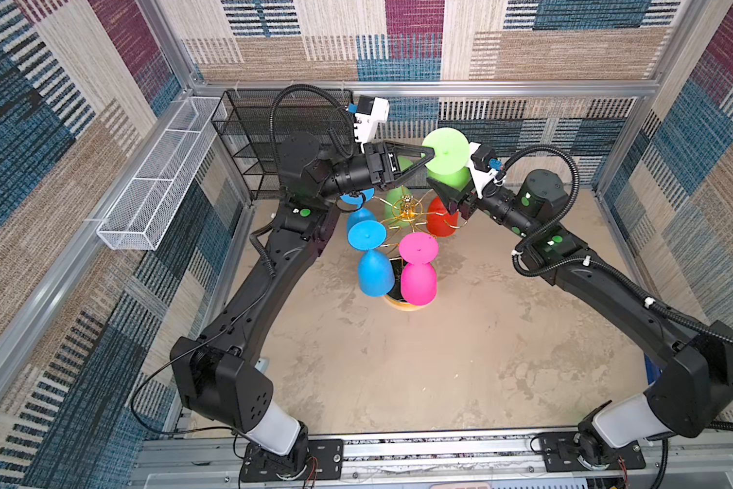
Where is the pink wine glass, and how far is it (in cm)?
(418, 248), 71.0 cm
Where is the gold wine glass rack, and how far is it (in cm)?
(405, 219), 77.7 cm
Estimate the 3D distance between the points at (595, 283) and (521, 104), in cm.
67.0
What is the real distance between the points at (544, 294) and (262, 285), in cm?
75.7
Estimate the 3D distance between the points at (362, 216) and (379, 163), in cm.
33.0
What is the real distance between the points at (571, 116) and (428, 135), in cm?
67.4
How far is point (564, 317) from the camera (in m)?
0.945
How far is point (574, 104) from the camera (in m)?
1.036
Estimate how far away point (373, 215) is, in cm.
86.7
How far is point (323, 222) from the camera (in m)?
0.548
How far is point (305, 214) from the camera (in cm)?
54.6
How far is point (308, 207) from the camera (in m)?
0.564
